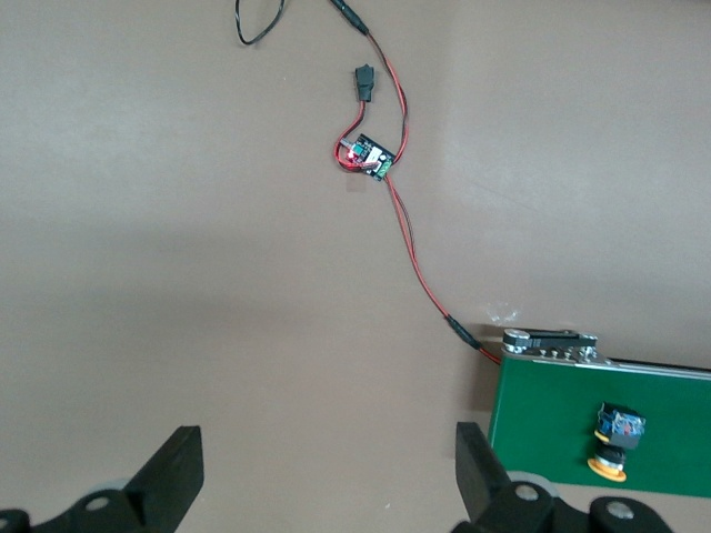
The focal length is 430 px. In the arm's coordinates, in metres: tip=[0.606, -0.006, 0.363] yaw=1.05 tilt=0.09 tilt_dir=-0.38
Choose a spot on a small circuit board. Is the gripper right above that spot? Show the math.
Small circuit board: pixel (367, 152)
Spot straight below the gripper: (347, 269)
Offset right in the picture ≈ 0.027 m
Offset up in the picture ≈ 0.139 m
Picture right, in the arm's axes = (cos(yaw), sin(yaw)) = (cos(1.05), sin(1.05)) = (0.498, 0.867)
Picture up, in the arm's axes = (-sin(yaw), cos(yaw)) = (-0.867, 0.498)
Move = offset right * picture right + offset up * picture up = 0.027 * (0.498, 0.867) + 0.139 * (-0.867, 0.498) = (-0.107, 0.093) m
New position = tip + move = (0.606, -0.006) + (-0.107, 0.093) = (0.499, 0.087) m
Length of the move = sqrt((-0.107)^2 + 0.093^2) = 0.142 m
Lined up (within 0.02 m)? 0.142 >= 0.02, so no
